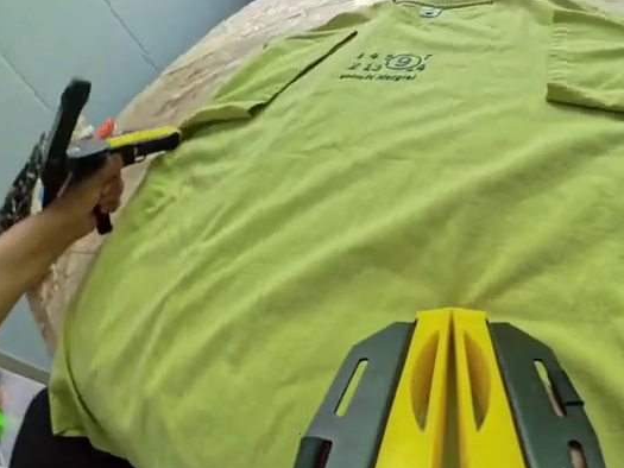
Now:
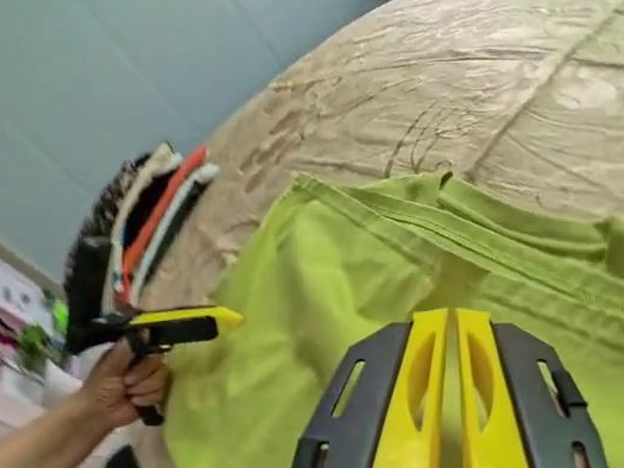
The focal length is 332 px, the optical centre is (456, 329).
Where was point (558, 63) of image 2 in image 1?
out of view
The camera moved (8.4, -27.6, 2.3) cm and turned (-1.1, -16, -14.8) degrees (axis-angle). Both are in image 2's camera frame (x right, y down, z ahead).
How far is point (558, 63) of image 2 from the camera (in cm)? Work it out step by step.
Match in image 1: out of view, so can't triangulate
Depth by eye ≈ 39.9 cm
